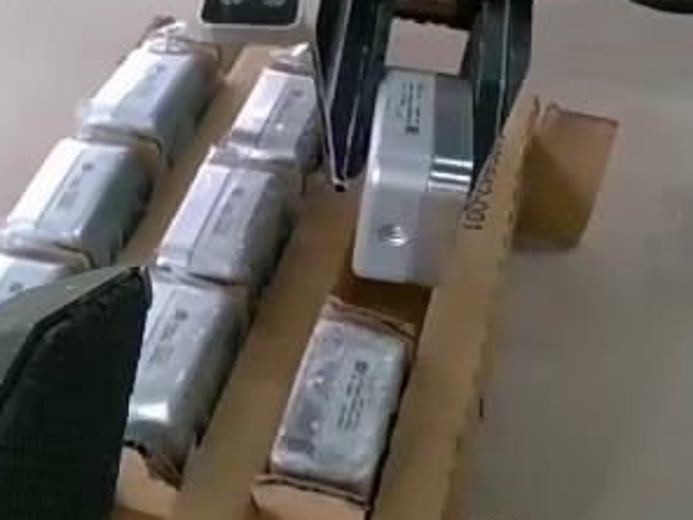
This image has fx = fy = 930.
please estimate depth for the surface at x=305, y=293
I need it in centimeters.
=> 25.0
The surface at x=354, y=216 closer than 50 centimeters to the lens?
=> Yes.
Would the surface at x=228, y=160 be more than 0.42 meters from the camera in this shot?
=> No.
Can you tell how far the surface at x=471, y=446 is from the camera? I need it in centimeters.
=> 23.8
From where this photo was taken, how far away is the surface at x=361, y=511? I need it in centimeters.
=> 20.2
